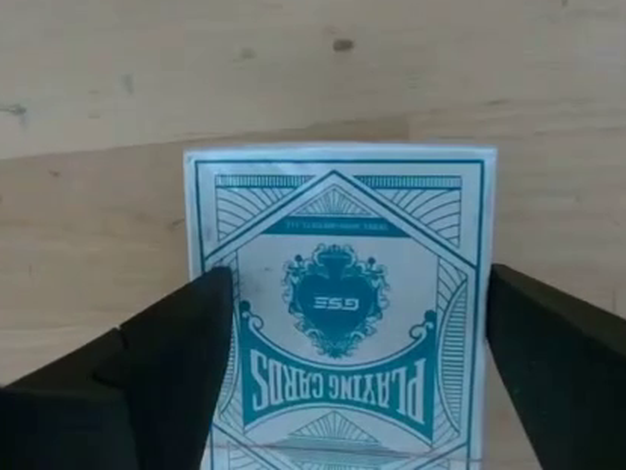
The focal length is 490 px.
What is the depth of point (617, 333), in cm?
7.0
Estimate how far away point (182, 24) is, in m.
0.120
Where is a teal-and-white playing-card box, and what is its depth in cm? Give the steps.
Pixel: (347, 227)
Edge pixels: (236, 306), (484, 306)
Size in the image = 484 − 236 = 248 px
True size ≈ 5.1 cm
Depth = focal length × true size ÷ size in the image = 490 × 5.1 ÷ 248 = 10.1 cm
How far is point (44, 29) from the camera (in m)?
0.124
